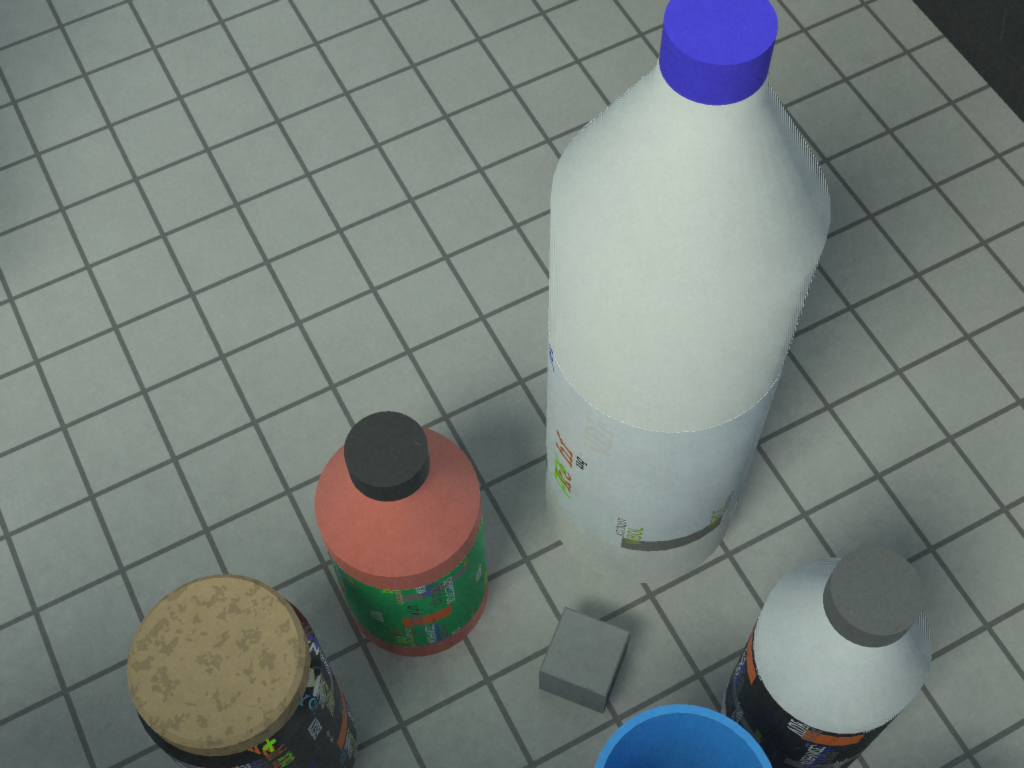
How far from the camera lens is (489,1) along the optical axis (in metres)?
0.773

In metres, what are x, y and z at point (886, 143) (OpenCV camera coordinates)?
(0.202, -0.130, 0.720)

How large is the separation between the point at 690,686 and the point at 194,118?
0.407m

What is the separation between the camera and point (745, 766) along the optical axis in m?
0.477

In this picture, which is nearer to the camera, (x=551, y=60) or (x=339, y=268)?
(x=339, y=268)

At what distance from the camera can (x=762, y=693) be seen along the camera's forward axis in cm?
48.9

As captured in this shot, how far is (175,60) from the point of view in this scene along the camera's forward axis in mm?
755

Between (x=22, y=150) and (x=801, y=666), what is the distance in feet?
1.664

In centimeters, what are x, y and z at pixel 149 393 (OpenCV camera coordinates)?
(-17.8, 0.5, 65.4)

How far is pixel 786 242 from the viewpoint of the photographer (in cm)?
39.5

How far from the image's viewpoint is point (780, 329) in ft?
1.403

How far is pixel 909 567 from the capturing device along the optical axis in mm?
434

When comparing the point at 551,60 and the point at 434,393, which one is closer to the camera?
the point at 434,393

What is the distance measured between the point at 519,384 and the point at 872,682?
256 millimetres

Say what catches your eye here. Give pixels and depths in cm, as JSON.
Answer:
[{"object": "cube", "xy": [583, 660], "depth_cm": 55.7}]

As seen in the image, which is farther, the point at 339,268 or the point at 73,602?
the point at 339,268

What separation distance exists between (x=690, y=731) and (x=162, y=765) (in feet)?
0.764

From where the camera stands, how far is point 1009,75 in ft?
2.358
